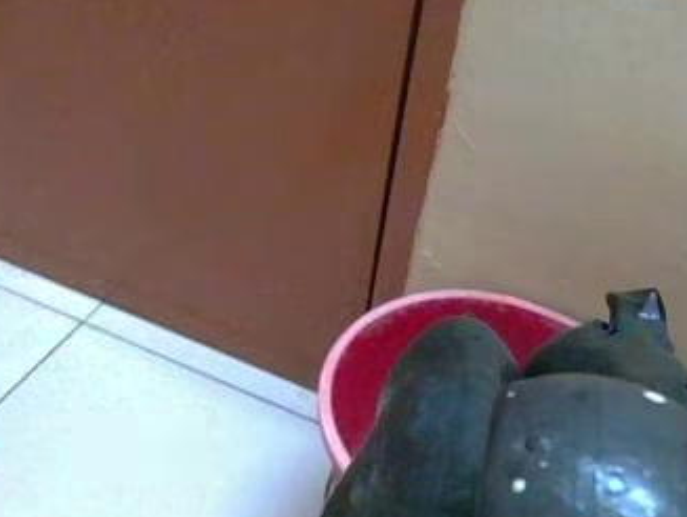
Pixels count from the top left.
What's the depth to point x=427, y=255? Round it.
79 cm.

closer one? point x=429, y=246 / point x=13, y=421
Point x=429, y=246.

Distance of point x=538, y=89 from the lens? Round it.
64 cm.

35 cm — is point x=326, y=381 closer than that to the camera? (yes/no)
No.

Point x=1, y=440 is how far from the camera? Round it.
91 cm.

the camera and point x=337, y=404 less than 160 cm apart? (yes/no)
Yes.

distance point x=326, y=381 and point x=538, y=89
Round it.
28 cm.

